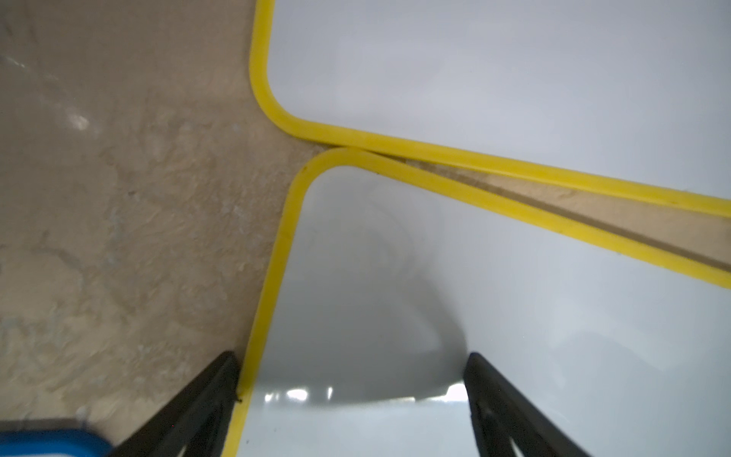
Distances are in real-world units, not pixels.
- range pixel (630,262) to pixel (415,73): 3.4 inches
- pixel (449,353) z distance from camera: 3.3 inches
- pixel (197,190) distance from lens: 3.1 inches
